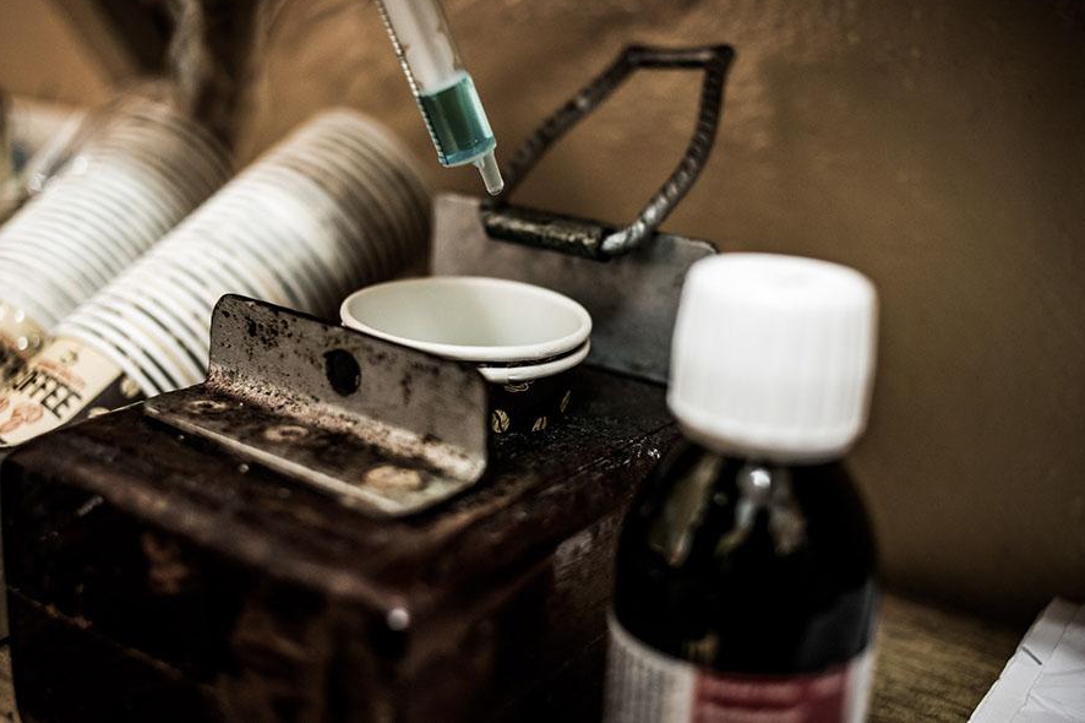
Depth of the white bottle cap @ 774,357 from the viewer?
Answer:
Maybe 31.2 centimeters.
Let me know the depth of the curved metal handle @ 573,114.
Answer:
45.4 centimeters.
How long is the curved metal handle @ 573,114 please?
Answer:
7.3 centimeters end to end.
What's the camera's distance to the rusted metal plate @ 336,408?
Answer:
It's roughly 38.1 centimeters from the lens.
